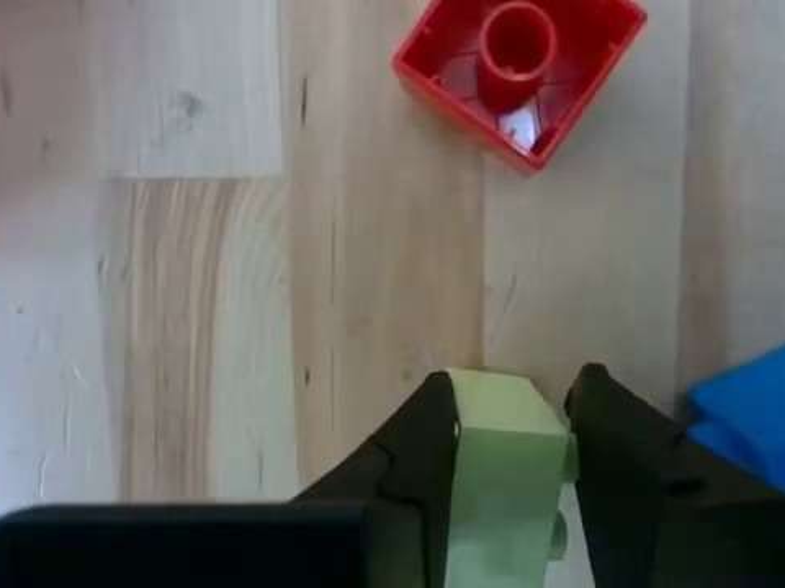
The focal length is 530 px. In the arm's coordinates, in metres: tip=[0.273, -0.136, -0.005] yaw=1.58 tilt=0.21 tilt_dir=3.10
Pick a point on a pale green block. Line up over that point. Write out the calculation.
Pale green block: pixel (504, 466)
Going straight down, the gripper lands at: (505, 390)
Offset right in the image: about -0.002 m
Offset up in the image: about -0.006 m
Image right, in the arm's axes = (cos(yaw), sin(yaw)) = (cos(1.58), sin(1.58)) = (-0.009, 1.000)
Image up, in the arm's axes = (-sin(yaw), cos(yaw)) = (-1.000, -0.009)
Move = offset right * image right + offset up * image up = -0.002 * (-0.009, 1.000) + (-0.006) * (-1.000, -0.009) = (0.006, -0.002) m
Target = tip + move = (0.273, -0.136) + (0.006, -0.002) = (0.279, -0.138) m
Length of the move = sqrt(0.006^2 + (-0.002)^2) = 0.006 m
Lined up already (within 0.02 m)? 0.006 < 0.02, so yes
